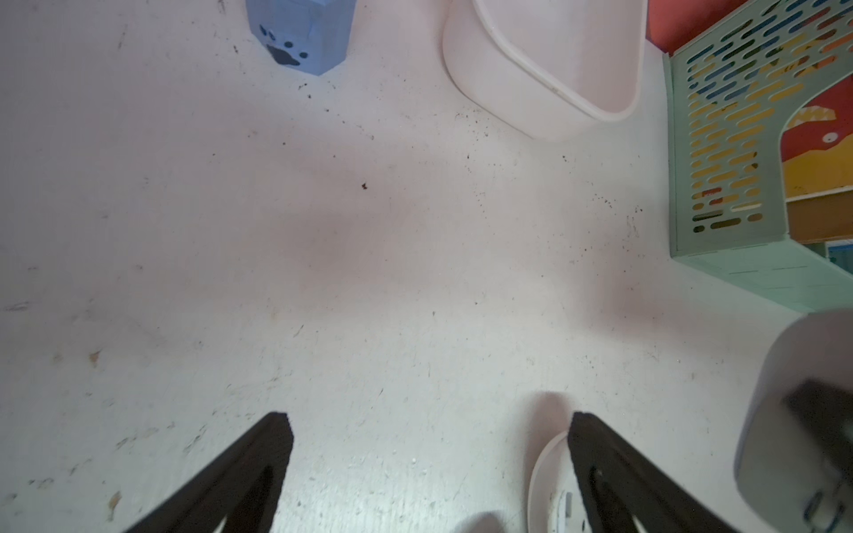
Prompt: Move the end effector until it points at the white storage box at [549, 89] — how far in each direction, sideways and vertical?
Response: The offset is 8 centimeters to the right and 9 centimeters up.

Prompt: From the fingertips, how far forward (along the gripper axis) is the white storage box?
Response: 17 centimeters ahead.

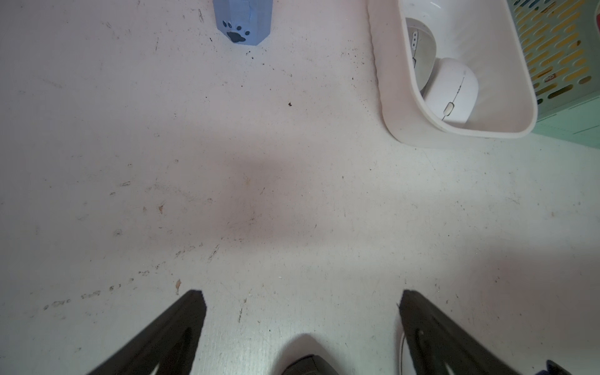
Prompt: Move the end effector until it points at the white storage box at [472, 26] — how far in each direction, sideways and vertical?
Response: The offset is 24 centimeters to the right and 14 centimeters up.

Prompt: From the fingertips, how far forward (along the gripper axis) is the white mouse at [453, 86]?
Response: 21 centimeters ahead.

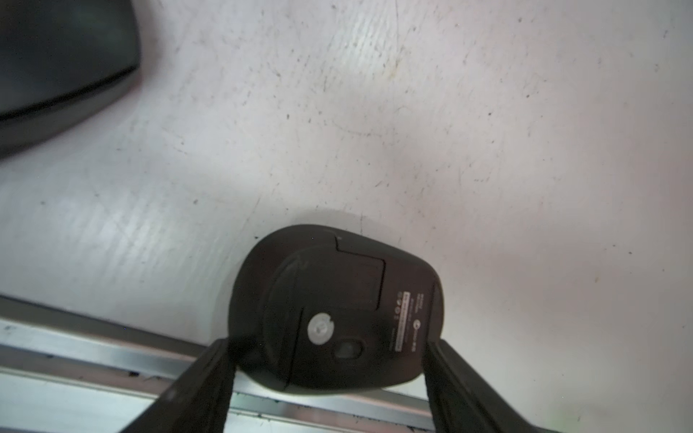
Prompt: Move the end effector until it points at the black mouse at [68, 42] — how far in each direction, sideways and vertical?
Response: The offset is 8 centimeters to the left and 10 centimeters up.

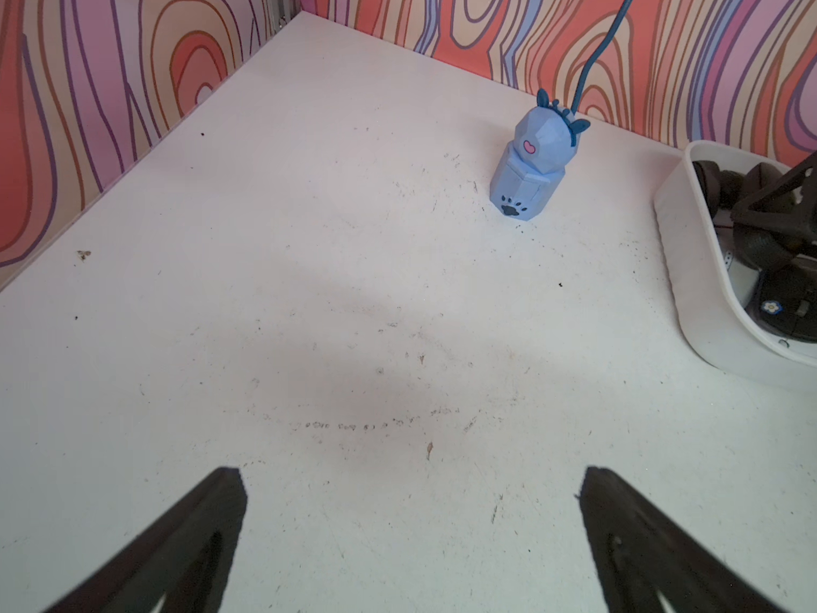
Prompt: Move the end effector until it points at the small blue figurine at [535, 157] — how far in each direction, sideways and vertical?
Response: The offset is 11 centimeters to the right and 4 centimeters up.

